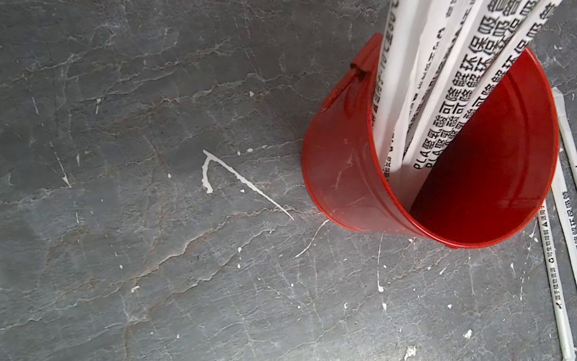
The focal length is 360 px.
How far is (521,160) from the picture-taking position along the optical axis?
165 millimetres

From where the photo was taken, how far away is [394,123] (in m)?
0.139

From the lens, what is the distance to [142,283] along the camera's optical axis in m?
0.221

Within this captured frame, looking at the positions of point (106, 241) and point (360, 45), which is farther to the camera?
point (360, 45)

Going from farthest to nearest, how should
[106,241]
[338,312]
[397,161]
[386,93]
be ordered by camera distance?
1. [338,312]
2. [106,241]
3. [397,161]
4. [386,93]

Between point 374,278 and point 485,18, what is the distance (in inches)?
7.20

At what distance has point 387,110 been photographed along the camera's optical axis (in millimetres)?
135

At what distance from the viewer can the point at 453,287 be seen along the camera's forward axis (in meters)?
0.261

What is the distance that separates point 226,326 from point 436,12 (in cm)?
19.9

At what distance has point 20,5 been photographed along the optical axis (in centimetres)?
22.2

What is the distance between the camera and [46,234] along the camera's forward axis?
0.214 m

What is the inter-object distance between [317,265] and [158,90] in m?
0.144

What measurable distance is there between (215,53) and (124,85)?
2.22 inches

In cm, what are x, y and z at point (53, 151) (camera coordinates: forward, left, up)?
(21.9, 13.0, 1.4)

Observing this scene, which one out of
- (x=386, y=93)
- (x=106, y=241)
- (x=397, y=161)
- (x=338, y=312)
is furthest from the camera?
(x=338, y=312)

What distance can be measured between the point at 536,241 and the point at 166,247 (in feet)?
0.943

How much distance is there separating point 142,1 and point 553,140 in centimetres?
23.7

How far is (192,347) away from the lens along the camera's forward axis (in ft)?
0.732

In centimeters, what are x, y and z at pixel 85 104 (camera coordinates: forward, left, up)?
(22.4, 11.5, 4.0)

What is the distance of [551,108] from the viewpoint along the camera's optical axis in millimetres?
152

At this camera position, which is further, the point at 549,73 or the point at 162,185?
the point at 549,73

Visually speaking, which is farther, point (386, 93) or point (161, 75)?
point (161, 75)

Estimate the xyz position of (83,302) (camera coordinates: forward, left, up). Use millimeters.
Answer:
(215, 114, -65)
